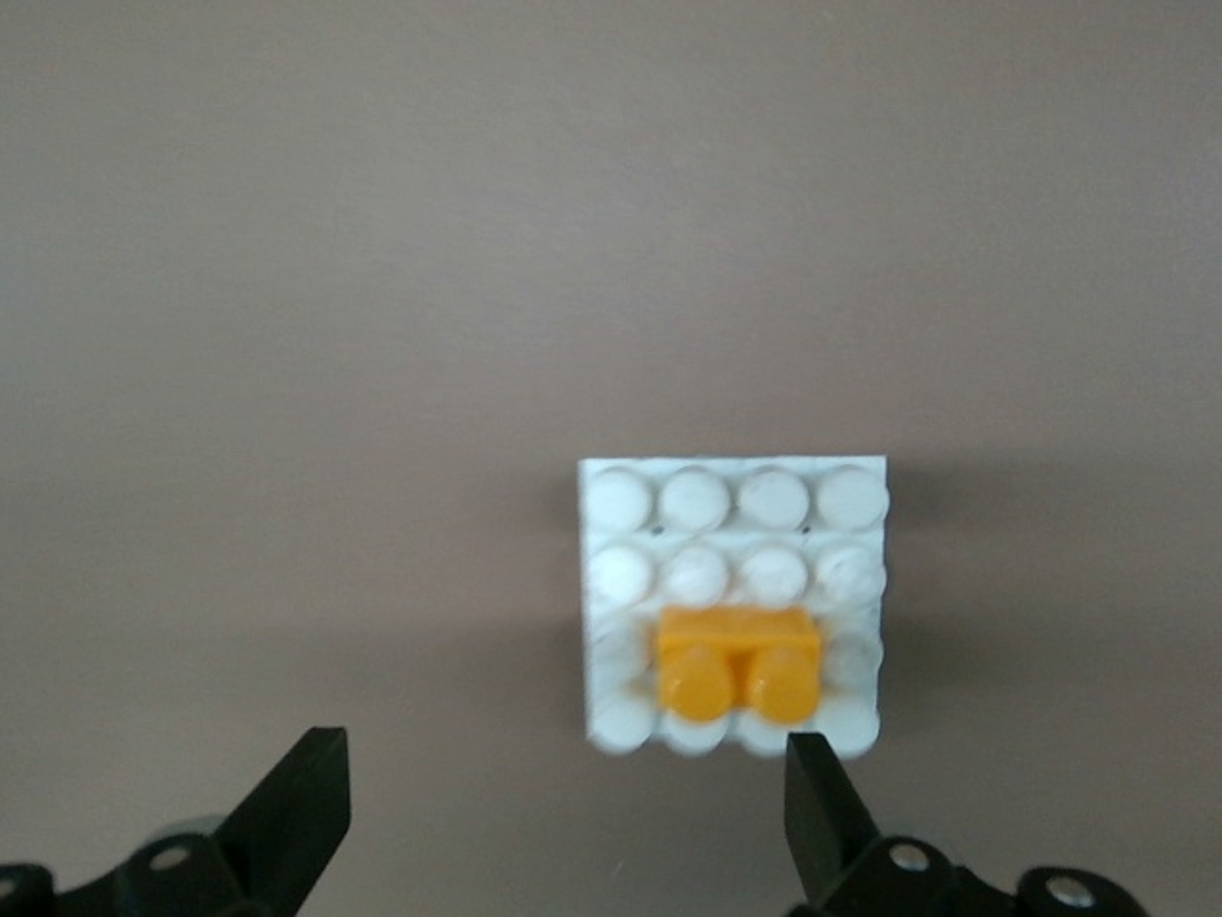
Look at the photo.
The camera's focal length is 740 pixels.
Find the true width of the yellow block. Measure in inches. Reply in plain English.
I'd estimate 1.6in.
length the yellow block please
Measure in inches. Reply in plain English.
It comes to about 2.4in.
